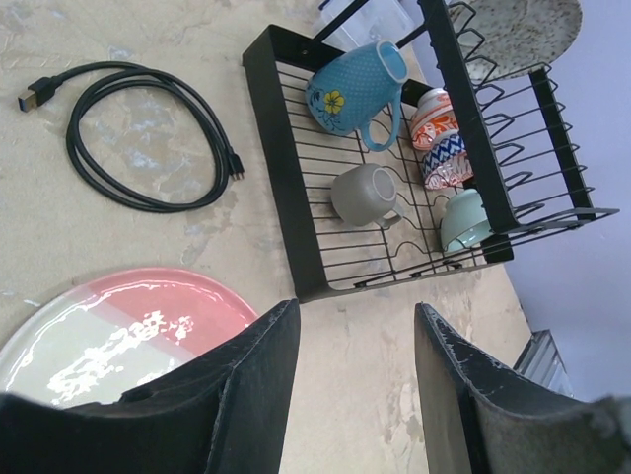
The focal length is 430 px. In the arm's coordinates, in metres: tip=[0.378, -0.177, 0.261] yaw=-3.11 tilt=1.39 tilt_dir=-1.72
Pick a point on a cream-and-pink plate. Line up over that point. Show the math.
Cream-and-pink plate: pixel (143, 318)
Going straight down, the gripper lands at: (123, 384)
Gap right in the image ≈ 0.002 m
Gap up in the image ≈ 0.048 m
Image right, in the arm's axes = (cos(yaw), sin(yaw)) = (cos(-3.11), sin(-3.11)) = (-1.000, -0.032)
Image up, in the arm's axes = (-sin(yaw), cos(yaw)) = (0.032, -1.000)
Move = gap right · image right + gap up · image up = 0.002 · (-1.000, -0.032) + 0.048 · (0.032, -1.000) = (0.000, -0.048) m
Goal = tip + move = (0.378, -0.177) + (0.000, -0.048) = (0.378, -0.225) m
Distance to move = √(0.000² + (-0.048)²) = 0.048 m
Lined up before the move (within 0.02 m)? 0.048 ≥ 0.02, so no
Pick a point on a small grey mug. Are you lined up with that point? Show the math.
Small grey mug: pixel (364, 195)
Going straight down, the gripper lands at: (123, 384)
Gap right in the image ≈ 0.170 m
Gap up in the image ≈ 0.210 m
Image right, in the arm's axes = (cos(yaw), sin(yaw)) = (cos(-3.11), sin(-3.11)) = (-1.000, -0.032)
Image up, in the arm's axes = (-sin(yaw), cos(yaw)) = (0.032, -1.000)
Move = gap right · image right + gap up · image up = 0.170 · (-1.000, -0.032) + 0.210 · (0.032, -1.000) = (-0.163, -0.215) m
Goal = tip + move = (0.378, -0.177) + (-0.163, -0.215) = (0.215, -0.392) m
Distance to move = √((-0.163)² + (-0.215)²) = 0.270 m
Lined up (within 0.02 m)? 0.270 ≥ 0.02, so no
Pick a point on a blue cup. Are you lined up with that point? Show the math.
Blue cup: pixel (352, 88)
Going straight down, the gripper lands at: (123, 384)
Gap right in the image ≈ 0.123 m
Gap up in the image ≈ 0.314 m
Image right, in the arm's axes = (cos(yaw), sin(yaw)) = (cos(-3.11), sin(-3.11)) = (-1.000, -0.032)
Image up, in the arm's axes = (-sin(yaw), cos(yaw)) = (0.032, -1.000)
Move = gap right · image right + gap up · image up = 0.123 · (-1.000, -0.032) + 0.314 · (0.032, -1.000) = (-0.113, -0.318) m
Goal = tip + move = (0.378, -0.177) + (-0.113, -0.318) = (0.265, -0.495) m
Distance to move = √((-0.113)² + (-0.318)²) = 0.337 m
Lined up (within 0.02 m)? 0.337 ≥ 0.02, so no
